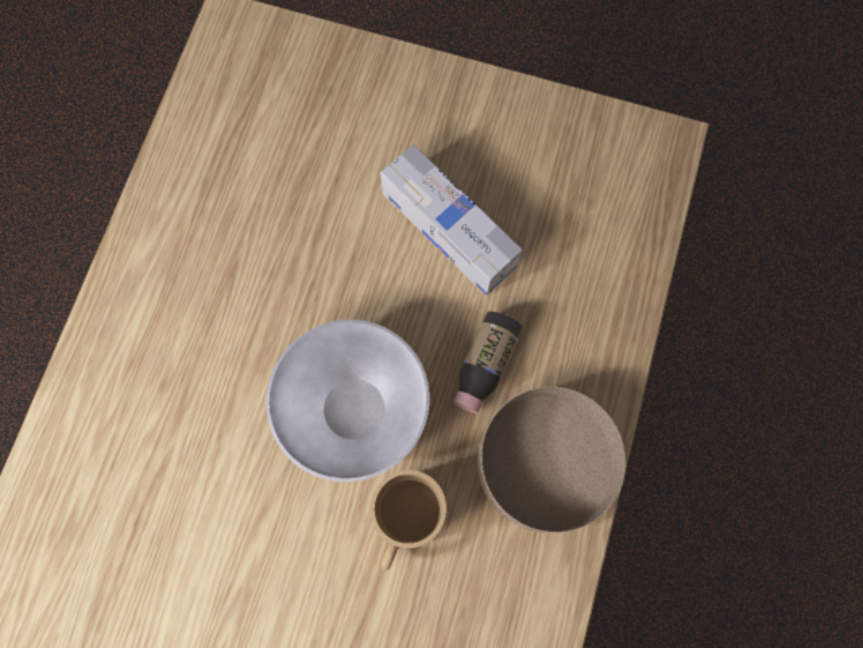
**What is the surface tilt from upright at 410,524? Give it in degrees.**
Around 90 degrees

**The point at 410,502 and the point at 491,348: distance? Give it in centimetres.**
Around 19.3 centimetres

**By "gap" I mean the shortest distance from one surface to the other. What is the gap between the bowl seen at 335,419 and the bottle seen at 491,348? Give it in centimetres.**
Around 4.2 centimetres

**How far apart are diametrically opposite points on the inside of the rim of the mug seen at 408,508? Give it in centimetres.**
Around 6.8 centimetres

